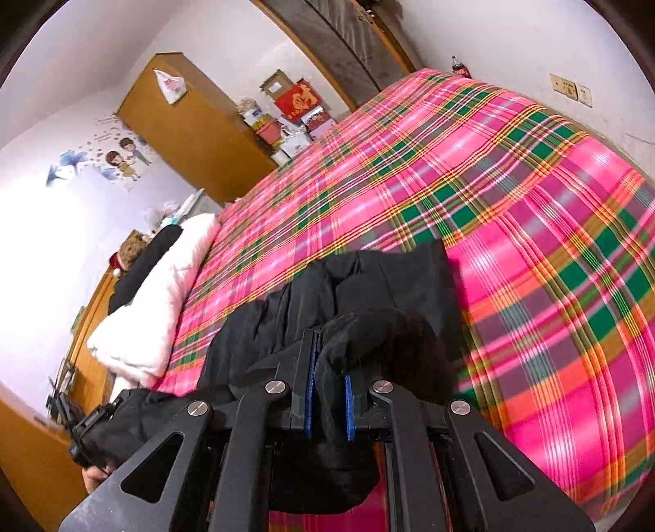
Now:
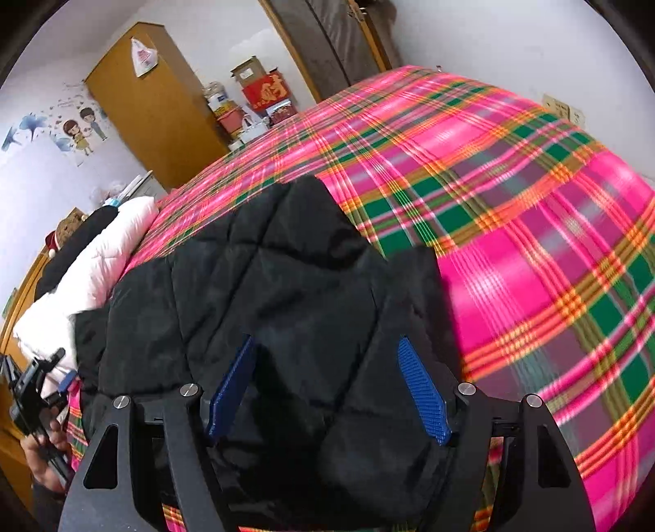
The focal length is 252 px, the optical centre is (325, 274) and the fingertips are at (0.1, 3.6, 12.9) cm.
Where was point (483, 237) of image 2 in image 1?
[482, 228]
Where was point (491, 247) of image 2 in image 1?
[488, 235]
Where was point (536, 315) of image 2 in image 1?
[517, 278]
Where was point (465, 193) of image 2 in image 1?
[471, 196]
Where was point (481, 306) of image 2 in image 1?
[479, 275]
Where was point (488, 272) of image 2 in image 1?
[485, 252]
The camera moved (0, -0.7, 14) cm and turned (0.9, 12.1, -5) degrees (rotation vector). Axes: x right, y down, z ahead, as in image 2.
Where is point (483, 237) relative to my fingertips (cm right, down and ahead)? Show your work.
Match in image 1: (482, 228)
Lens distortion: too large to triangulate
Estimated depth: about 23.1 cm
Right of the camera: about 16.9 cm
Down from the camera: about -4.0 cm
From the fingertips = (right, down, depth) - fingertips = (16.9, -4.0, 23.1) - (0.1, 3.6, 12.9) = (16.8, -7.6, 10.2) cm
Would closing now pinch that exact spot? no
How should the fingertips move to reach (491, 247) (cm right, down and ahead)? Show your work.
Match in image 1: (488, 235)
Lens distortion: too large to triangulate
Estimated depth: about 22.0 cm
Right of the camera: about 17.3 cm
Down from the camera: about -2.8 cm
From the fingertips = (right, down, depth) - fingertips = (17.3, -2.8, 22.0) - (0.1, 3.6, 12.9) = (17.2, -6.4, 9.1) cm
Would closing now pinch that exact spot? no
